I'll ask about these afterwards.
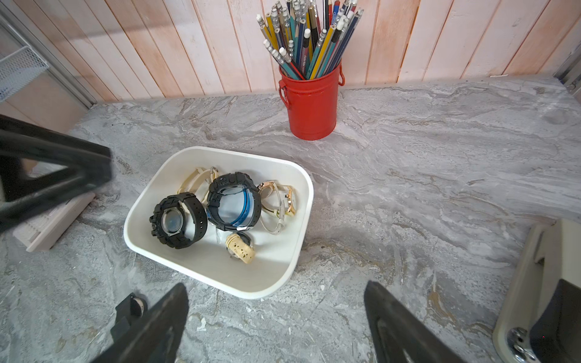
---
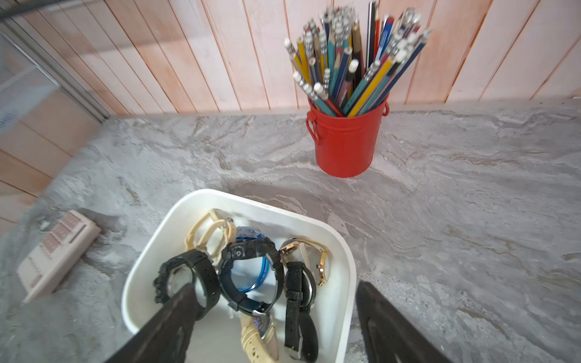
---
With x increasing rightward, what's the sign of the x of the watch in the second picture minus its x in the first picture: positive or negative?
positive
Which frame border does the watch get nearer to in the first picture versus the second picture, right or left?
left
